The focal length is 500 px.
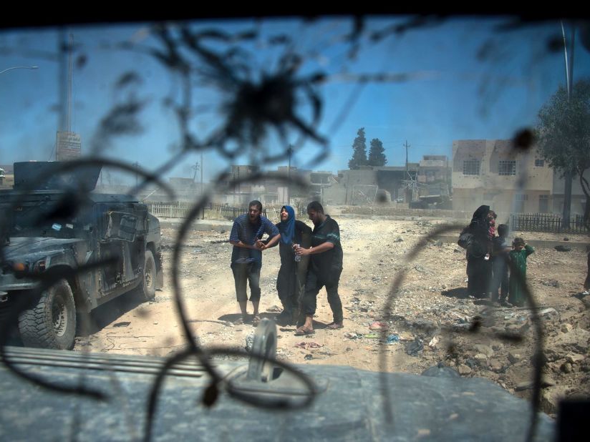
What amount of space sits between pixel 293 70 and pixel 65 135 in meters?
3.65

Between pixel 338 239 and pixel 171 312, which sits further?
pixel 171 312

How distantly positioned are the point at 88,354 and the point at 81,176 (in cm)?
125

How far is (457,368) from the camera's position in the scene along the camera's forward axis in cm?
516

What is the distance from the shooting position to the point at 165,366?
2.15m

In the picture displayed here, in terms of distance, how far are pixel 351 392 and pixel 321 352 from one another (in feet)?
12.5

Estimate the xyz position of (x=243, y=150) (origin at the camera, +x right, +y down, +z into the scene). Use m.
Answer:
(-0.22, -0.29, 2.08)

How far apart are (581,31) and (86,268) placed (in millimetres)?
2356

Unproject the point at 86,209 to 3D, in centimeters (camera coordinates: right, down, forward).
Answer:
(-264, -15, 631)

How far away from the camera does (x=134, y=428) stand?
1.79 metres

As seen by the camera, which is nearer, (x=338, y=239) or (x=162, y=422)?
(x=162, y=422)

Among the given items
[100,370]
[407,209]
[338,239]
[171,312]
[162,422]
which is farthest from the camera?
[407,209]

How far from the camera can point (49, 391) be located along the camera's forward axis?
2.04 m

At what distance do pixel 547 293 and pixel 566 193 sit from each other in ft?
24.0

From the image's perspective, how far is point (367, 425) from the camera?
1.81m

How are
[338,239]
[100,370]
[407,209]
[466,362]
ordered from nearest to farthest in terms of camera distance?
[100,370]
[466,362]
[338,239]
[407,209]

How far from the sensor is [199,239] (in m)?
17.3

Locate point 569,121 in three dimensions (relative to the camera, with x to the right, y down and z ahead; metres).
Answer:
(5.45, -1.98, 9.93)

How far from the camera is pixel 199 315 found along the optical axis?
7386 millimetres

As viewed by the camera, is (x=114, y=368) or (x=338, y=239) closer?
(x=114, y=368)

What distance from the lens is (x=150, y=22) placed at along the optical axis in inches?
77.5

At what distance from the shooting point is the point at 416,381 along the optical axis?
227 cm

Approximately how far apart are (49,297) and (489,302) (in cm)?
622
